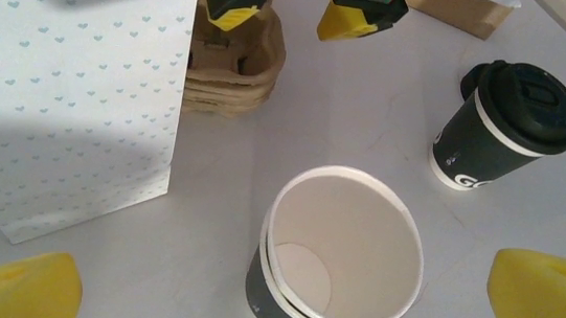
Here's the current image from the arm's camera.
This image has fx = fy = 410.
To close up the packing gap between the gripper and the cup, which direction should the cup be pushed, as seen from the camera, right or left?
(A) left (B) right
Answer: (A) left
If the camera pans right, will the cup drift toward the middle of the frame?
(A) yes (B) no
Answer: (A) yes
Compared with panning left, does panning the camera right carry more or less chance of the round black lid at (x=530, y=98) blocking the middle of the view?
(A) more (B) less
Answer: (A) more
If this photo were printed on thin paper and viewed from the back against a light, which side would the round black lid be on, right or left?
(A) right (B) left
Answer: (B) left
